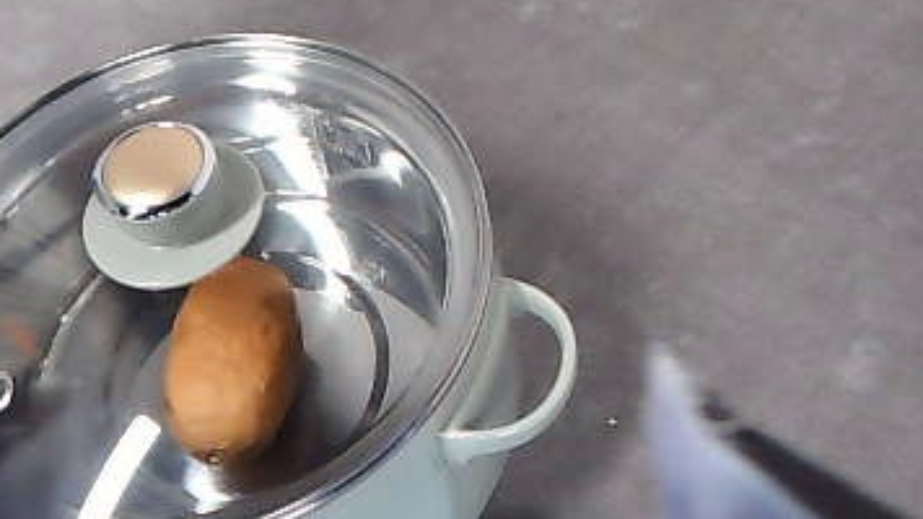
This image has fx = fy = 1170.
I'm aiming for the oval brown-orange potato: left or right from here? Looks like left.
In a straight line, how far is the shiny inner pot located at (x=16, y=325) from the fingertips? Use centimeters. About 42.2 cm from the shiny inner pot.
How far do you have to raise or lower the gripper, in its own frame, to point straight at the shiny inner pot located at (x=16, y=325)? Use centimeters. It's 17.6 cm down.
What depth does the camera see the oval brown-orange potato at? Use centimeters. 47.2 cm or so.
